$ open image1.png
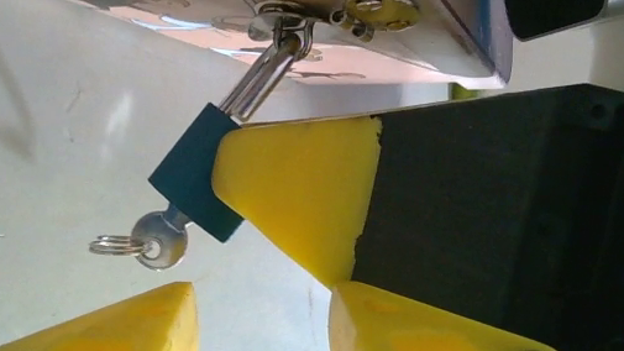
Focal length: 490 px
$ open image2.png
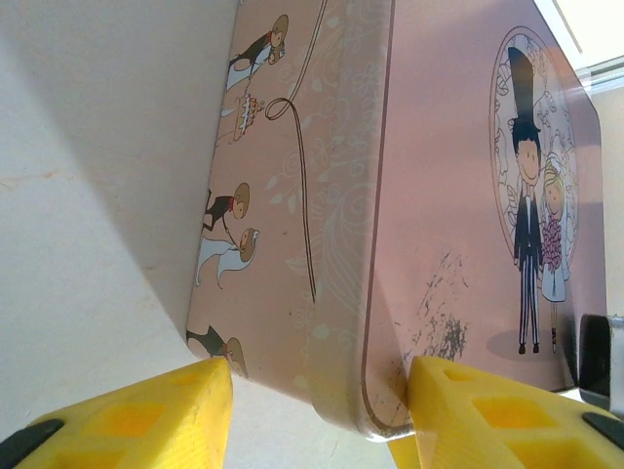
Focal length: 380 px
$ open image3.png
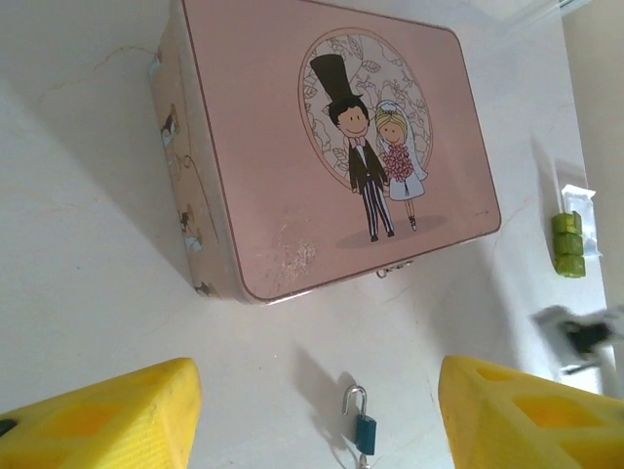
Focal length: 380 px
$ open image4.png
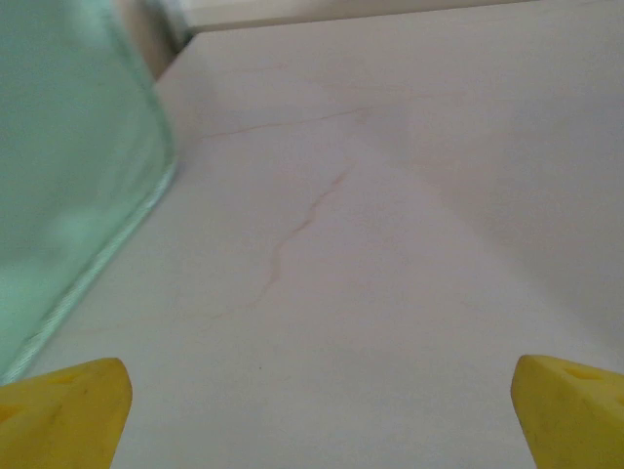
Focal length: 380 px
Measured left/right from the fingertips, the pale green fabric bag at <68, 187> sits 13.3 cm left.
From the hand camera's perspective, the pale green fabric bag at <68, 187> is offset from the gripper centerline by 0.7 cm up.
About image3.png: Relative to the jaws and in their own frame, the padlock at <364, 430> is 3.9 cm right, 20.4 cm down and 14.0 cm forward.
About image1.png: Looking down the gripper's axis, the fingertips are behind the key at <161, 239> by 2.5 cm.
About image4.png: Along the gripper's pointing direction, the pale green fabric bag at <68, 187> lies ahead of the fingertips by 12.3 cm.
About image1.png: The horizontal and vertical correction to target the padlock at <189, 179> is 1.7 cm left and 1.2 cm up.
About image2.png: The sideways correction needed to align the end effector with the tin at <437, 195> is 3.5 cm right.
